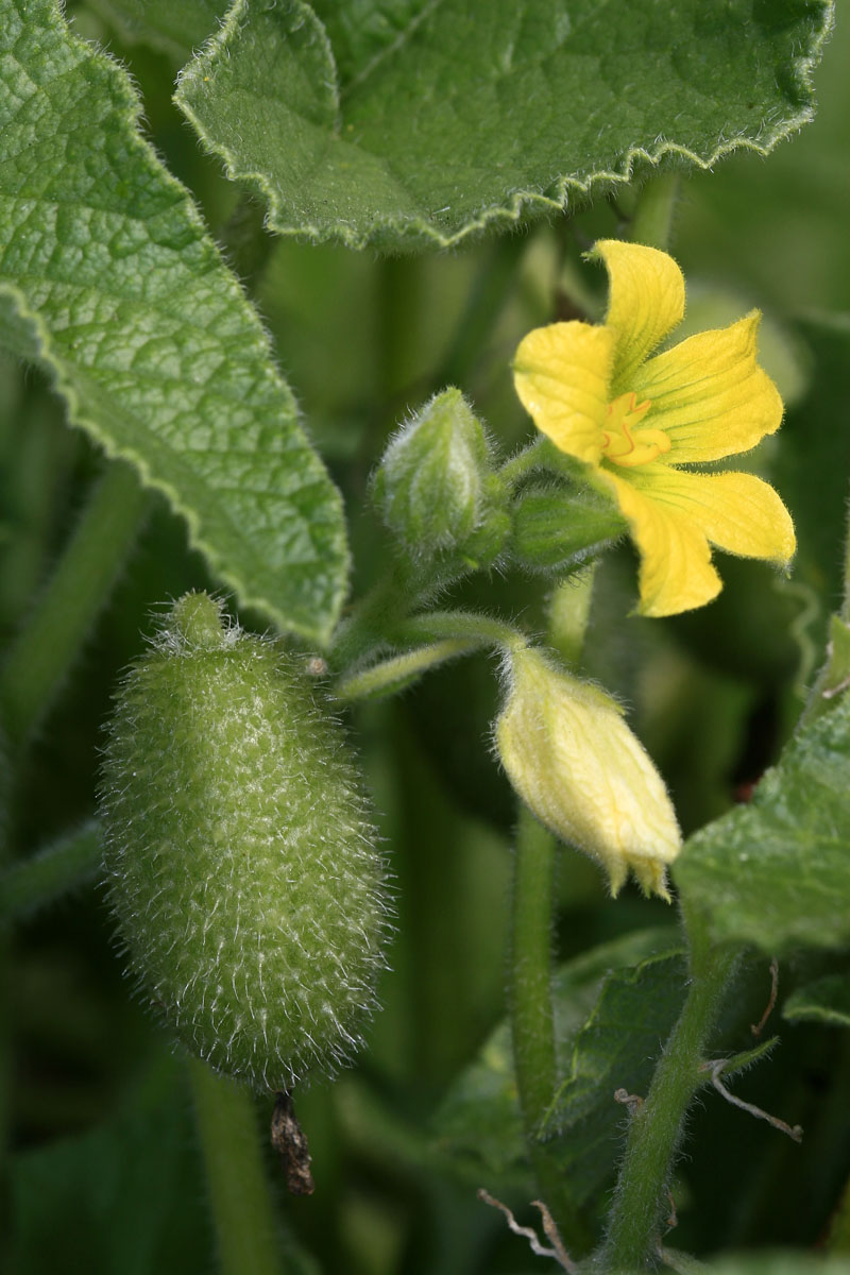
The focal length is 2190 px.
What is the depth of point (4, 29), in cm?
18.9
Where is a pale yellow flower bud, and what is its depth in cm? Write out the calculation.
Pixel: (585, 771)
Opposite edges: (511, 655), (669, 897)
Size in the image = √((669 − 511)² + (897 − 655)²) = 289 px
True size ≈ 2.4 cm
Depth = focal length × true size ÷ size in the image = 2190 × 2.4 ÷ 289 = 18.2 cm
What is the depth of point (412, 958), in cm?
26.7
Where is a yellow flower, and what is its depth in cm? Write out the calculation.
Pixel: (662, 426)
Opposite edges: (590, 255), (720, 587)
Size in the image = √((720 − 590)² + (587 − 255)²) = 357 px
True size ≈ 3.1 cm
Depth = focal length × true size ÷ size in the image = 2190 × 3.1 ÷ 357 = 19.0 cm
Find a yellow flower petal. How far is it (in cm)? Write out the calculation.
Pixel: (727, 510)
Opposite edges: (639, 474), (796, 541)
Size in the image = √((796 − 639)² + (541 − 474)²) = 171 px
True size ≈ 1.5 cm
Depth = focal length × true size ÷ size in the image = 2190 × 1.5 ÷ 171 = 19.2 cm
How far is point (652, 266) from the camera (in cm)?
18.8
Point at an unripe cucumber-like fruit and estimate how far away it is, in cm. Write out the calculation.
Pixel: (240, 853)
Opposite edges: (186, 597), (289, 1086)
Size in the image = √((289 − 186)² + (1086 − 597)²) = 500 px
True size ≈ 4.2 cm
Depth = focal length × true size ÷ size in the image = 2190 × 4.2 ÷ 500 = 18.4 cm
